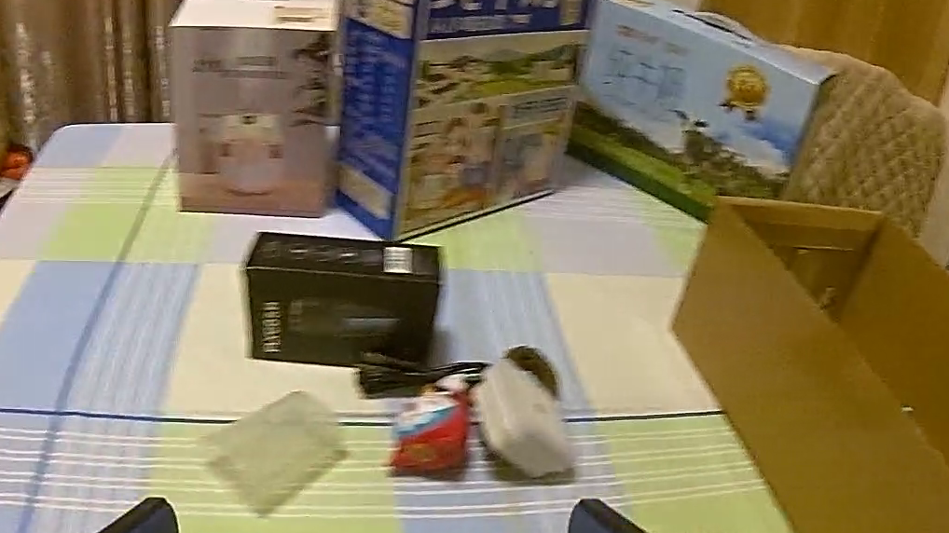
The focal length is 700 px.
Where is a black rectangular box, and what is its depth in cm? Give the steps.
Location: (343, 305)
Opposite edges: (244, 295), (438, 310)
Apparent size = √((438 - 244)² + (310 - 295)²) = 195 px
Physical size ≈ 12.6 cm
Distance = focal length · physical size / apparent size = 700 · 12.6 / 195 = 45.2 cm
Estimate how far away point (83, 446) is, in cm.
40.7
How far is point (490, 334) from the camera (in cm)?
52.4
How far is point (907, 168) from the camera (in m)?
0.80
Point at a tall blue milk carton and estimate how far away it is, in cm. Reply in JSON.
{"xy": [469, 67], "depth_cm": 52.9}
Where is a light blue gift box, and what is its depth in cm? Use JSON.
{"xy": [702, 100], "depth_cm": 63.7}
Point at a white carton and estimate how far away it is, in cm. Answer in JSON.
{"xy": [252, 104], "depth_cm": 54.8}
